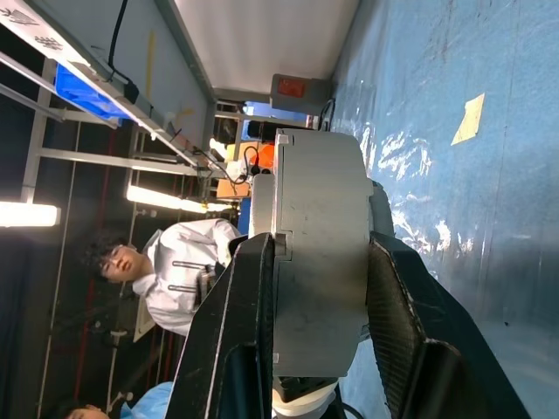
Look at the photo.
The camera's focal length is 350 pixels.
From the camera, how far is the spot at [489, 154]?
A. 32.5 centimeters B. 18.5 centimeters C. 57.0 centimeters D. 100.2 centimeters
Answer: B. 18.5 centimeters
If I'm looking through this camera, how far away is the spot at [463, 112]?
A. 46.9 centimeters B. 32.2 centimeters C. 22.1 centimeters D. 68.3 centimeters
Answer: C. 22.1 centimeters
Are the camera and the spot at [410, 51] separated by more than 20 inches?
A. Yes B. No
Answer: B. No
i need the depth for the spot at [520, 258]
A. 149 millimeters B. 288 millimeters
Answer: A. 149 millimeters
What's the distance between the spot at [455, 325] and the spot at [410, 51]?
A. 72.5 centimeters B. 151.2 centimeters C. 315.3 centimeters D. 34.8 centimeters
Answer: D. 34.8 centimeters
